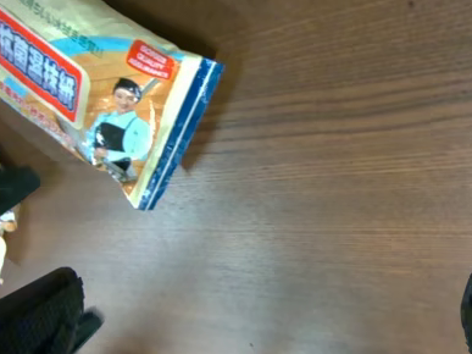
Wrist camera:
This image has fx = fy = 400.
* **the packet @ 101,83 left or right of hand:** left
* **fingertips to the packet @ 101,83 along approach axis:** 0.172 m
